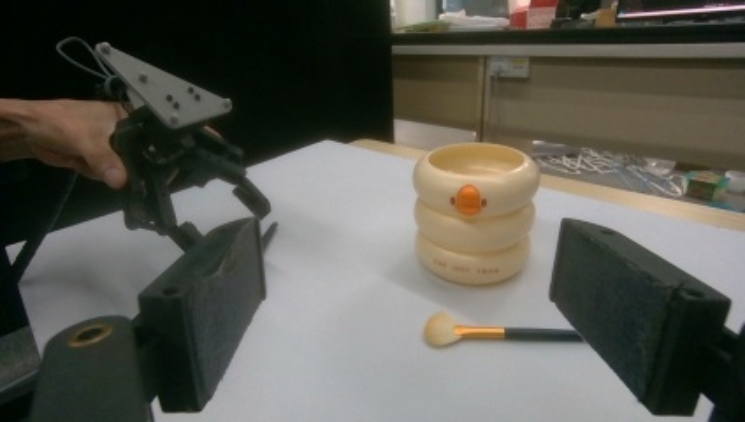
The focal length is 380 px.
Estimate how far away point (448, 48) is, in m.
1.95
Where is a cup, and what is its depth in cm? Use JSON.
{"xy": [477, 178], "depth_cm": 28.1}
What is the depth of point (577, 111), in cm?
172.0
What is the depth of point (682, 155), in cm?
142.5
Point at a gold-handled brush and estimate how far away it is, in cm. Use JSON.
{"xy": [443, 331], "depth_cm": 27.0}
